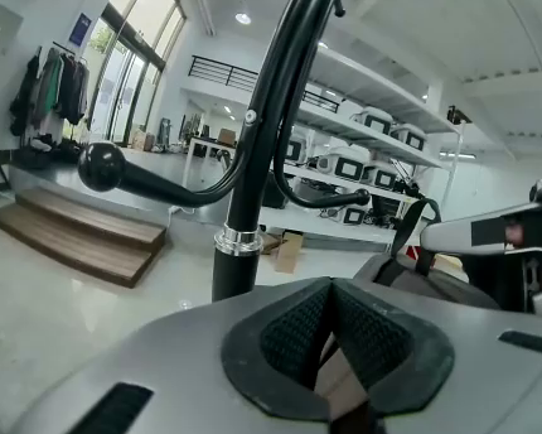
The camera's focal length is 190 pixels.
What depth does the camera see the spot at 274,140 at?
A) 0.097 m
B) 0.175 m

B

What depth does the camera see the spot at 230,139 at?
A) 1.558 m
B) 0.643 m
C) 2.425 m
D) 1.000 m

C

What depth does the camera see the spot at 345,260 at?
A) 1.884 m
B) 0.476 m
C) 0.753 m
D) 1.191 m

A

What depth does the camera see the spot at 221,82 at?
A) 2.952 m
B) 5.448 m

B

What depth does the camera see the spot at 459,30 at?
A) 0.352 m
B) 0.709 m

B

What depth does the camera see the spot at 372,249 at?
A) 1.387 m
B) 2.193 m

B

